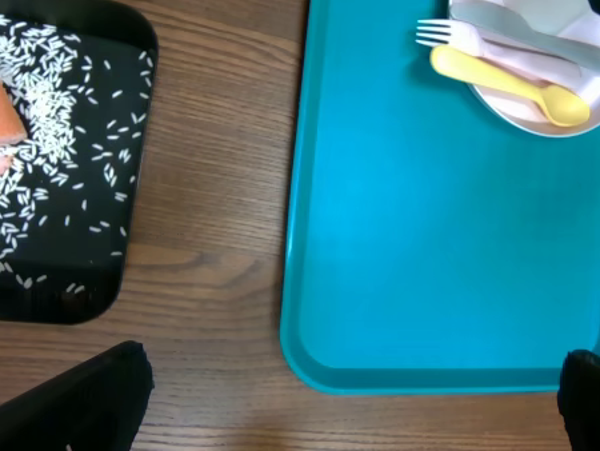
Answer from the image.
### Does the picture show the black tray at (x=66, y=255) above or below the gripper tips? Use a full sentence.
In the picture, the black tray at (x=66, y=255) is above the gripper tips.

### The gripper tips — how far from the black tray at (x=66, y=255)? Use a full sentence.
The gap from the gripper tips to the black tray at (x=66, y=255) is around 0.256 m.

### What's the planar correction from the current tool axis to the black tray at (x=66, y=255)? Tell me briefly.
You'd move 0.184 m left and 0.073 m down.

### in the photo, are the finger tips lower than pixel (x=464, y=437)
No.

